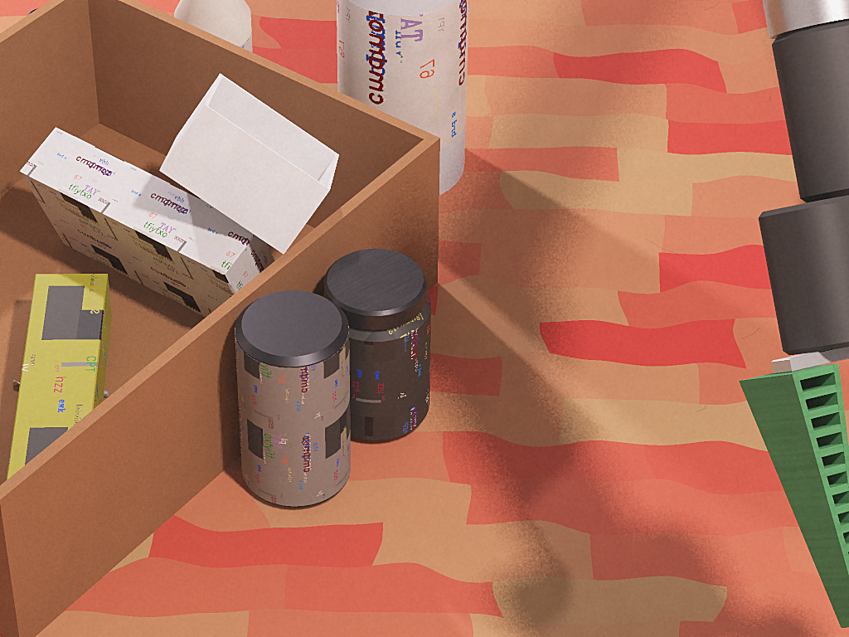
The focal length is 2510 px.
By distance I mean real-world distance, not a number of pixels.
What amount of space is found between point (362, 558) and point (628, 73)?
52.2 centimetres

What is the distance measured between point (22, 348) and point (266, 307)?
0.733 feet

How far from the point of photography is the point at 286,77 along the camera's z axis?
5.356 ft

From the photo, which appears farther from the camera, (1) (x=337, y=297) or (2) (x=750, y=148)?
(2) (x=750, y=148)

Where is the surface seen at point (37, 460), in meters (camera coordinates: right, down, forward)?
(-0.210, 0.077, 1.364)

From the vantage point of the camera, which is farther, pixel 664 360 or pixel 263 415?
pixel 664 360

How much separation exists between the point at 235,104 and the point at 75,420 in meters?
0.23

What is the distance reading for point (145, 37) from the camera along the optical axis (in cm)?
170.0

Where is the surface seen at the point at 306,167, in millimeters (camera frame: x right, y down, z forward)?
(-75, -97, 1603)

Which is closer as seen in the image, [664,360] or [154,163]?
[664,360]

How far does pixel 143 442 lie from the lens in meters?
1.44

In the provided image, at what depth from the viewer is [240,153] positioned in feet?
4.98

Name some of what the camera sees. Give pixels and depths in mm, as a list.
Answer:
- bin [250, 165]: 1519 mm
- can [293, 397]: 1442 mm

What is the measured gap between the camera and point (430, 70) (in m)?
1.66

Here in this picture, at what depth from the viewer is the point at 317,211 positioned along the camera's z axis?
1.69 metres

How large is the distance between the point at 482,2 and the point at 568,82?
119 mm

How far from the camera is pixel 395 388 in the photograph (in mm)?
1517

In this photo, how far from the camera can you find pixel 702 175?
1753mm
